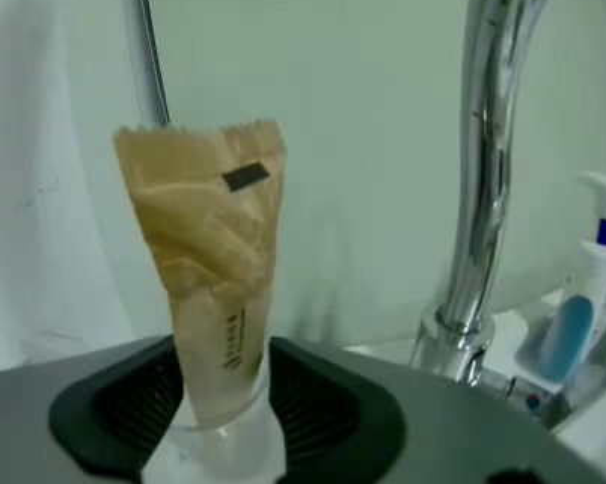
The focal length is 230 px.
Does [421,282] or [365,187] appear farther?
[421,282]

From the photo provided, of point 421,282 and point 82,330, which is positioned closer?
point 82,330

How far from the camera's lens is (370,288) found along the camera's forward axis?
340 millimetres

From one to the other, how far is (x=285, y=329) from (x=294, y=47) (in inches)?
15.86

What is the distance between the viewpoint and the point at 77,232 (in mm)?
152

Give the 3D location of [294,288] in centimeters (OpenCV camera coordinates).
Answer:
(-1.1, 6.8, 33.4)

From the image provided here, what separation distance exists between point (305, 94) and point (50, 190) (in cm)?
31.6

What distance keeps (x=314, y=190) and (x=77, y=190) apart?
0.269 meters

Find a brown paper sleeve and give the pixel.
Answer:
(205, 238)

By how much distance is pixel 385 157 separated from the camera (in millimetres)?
288

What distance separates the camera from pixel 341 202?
0.990ft

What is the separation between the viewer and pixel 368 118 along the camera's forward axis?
0.273 meters

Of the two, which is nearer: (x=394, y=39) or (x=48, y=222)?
(x=48, y=222)

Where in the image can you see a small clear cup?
(228, 441)

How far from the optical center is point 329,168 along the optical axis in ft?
0.944

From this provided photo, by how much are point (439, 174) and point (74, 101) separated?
43.5 centimetres

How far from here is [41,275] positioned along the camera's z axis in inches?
6.37

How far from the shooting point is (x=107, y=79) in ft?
0.533

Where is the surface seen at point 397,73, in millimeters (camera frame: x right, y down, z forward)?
(134, -212, 257)
